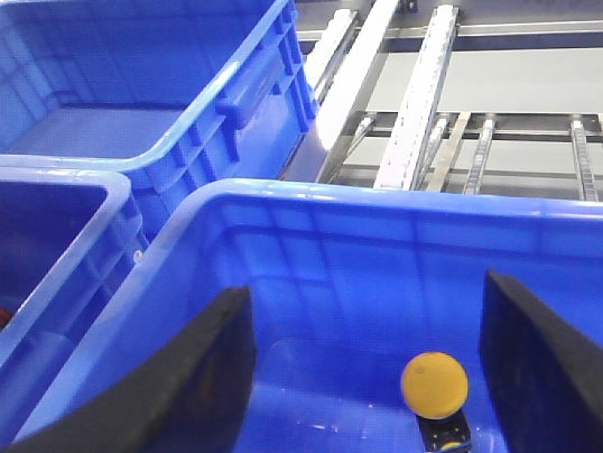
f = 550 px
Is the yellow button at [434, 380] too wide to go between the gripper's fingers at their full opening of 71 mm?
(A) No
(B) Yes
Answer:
(A)
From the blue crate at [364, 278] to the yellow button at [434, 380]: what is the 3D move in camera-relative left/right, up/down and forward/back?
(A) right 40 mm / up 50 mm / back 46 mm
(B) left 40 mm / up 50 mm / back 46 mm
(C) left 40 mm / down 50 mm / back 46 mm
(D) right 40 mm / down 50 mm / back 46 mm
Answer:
(D)
